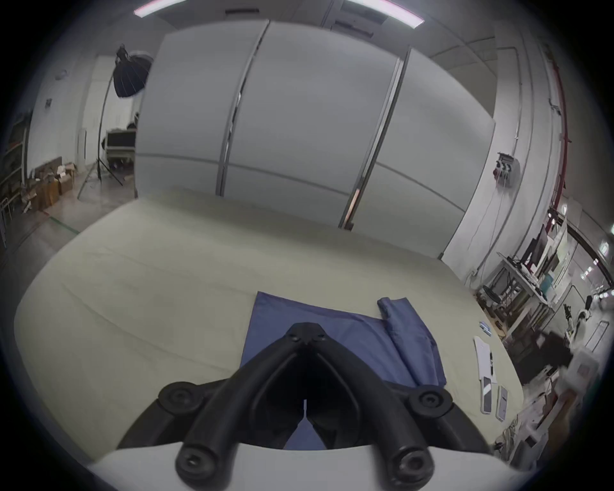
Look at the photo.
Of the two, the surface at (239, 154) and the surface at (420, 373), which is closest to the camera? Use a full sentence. Of the surface at (239, 154) and the surface at (420, 373), the lower depth value goes to the surface at (420, 373).
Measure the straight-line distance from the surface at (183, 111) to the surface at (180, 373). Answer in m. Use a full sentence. A string stretched from the surface at (183, 111) to the surface at (180, 373) would measure 1.551m.
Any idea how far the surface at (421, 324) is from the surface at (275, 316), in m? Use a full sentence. The real-world distance between the surface at (421, 324) and the surface at (275, 316) is approximately 0.471m.
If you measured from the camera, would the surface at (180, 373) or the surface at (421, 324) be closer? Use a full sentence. In the comparison between the surface at (180, 373) and the surface at (421, 324), the closer to the camera is the surface at (180, 373).
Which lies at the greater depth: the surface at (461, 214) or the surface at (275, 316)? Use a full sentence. Between the surface at (461, 214) and the surface at (275, 316), the object deeper in the scene is the surface at (461, 214).
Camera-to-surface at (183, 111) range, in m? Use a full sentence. The image puts the surface at (183, 111) at a depth of 0.882m.
